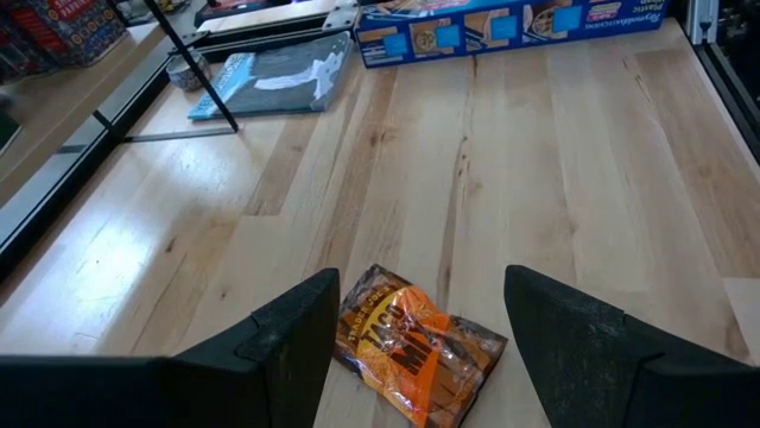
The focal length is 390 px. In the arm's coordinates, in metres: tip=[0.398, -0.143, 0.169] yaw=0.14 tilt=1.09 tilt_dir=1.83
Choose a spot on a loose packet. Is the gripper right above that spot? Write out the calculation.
Loose packet: at (418, 358)
Where the gripper would land: below the picture
Error right in the picture ≈ -0.020 m
Error up in the picture ≈ 0.040 m
Picture right, in the arm's axes = (cos(yaw), sin(yaw)) = (cos(0.14), sin(0.14)) = (0.990, 0.140)
Picture up, in the arm's axes = (-sin(yaw), cos(yaw)) = (-0.140, 0.990)
Move = error right · picture right + error up · picture up = -0.020 · (0.990, 0.140) + 0.040 · (-0.140, 0.990) = (-0.025, 0.037) m
Target = tip + move = (0.398, -0.143) + (-0.025, 0.037) = (0.373, -0.106) m
Distance to move = √((-0.025)² + 0.037²) = 0.045 m
Lined up (within 0.02 m)? 0.045 ≥ 0.02, so no
